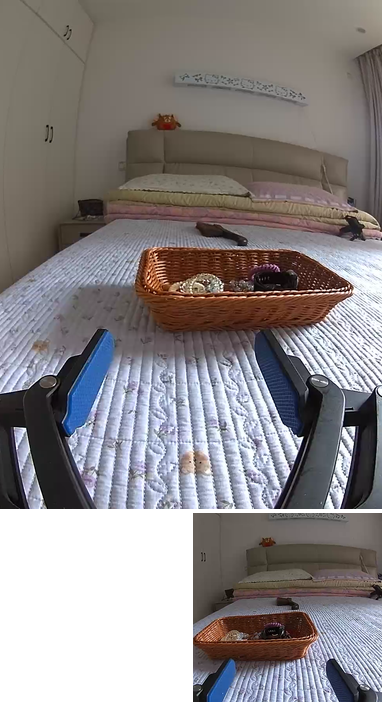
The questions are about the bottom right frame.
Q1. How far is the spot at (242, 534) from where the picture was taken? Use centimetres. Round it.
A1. ~183 cm

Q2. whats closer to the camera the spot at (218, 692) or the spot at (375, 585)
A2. the spot at (218, 692)

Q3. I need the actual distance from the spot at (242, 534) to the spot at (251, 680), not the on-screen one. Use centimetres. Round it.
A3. ~215 cm

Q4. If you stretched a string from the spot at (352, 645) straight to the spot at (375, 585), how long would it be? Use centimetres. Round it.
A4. ~104 cm

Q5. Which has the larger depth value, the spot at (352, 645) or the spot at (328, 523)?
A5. the spot at (328, 523)

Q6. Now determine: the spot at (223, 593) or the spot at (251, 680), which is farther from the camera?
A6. the spot at (223, 593)

